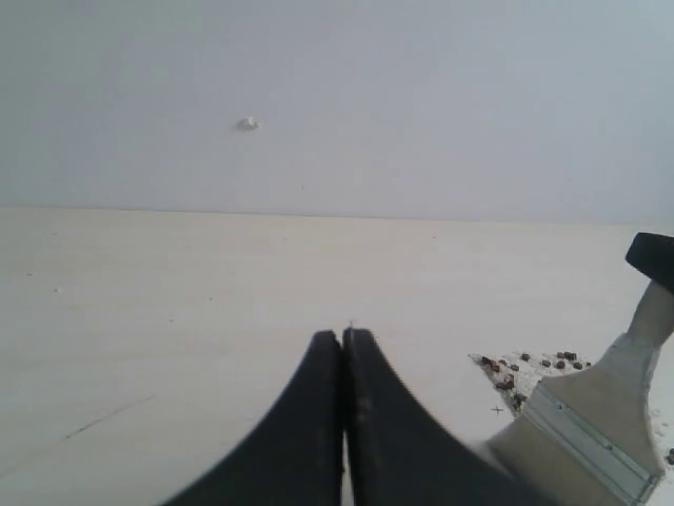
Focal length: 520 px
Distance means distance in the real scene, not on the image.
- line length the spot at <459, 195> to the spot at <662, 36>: 35 cm.
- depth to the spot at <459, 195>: 78 cm.
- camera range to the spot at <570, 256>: 76 cm.
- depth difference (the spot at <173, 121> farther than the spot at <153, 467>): 27 cm.
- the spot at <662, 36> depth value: 73 cm.
